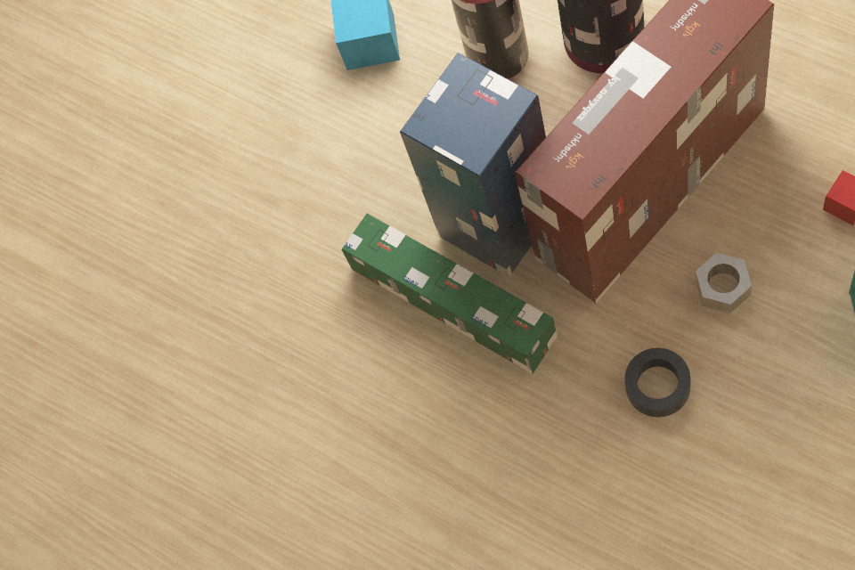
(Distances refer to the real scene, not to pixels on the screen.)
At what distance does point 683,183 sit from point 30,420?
0.56 meters

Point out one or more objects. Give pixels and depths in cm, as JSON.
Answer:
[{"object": "box", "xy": [451, 293], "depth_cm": 121.8}, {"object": "nut", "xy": [723, 267], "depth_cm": 122.5}]

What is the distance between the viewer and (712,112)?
117.6cm

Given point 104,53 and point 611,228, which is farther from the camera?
point 104,53

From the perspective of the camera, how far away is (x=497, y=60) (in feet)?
4.24

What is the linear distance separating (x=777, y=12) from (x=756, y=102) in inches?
4.20

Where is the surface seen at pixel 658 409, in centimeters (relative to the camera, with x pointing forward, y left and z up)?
(118.5, -17.5, -9.4)

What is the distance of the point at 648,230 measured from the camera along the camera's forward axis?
1.23 metres

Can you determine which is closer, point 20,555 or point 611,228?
point 611,228

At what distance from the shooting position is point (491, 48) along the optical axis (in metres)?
1.27

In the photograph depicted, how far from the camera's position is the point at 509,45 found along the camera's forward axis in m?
1.28

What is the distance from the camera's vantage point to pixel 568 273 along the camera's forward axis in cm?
123.0

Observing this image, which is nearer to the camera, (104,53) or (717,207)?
(717,207)

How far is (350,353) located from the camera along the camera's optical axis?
1.26 metres

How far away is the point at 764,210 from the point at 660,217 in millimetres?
87

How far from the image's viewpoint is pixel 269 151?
1340 mm

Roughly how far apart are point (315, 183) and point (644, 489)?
0.38 m

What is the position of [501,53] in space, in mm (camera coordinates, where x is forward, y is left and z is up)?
(1285, -61, 190)
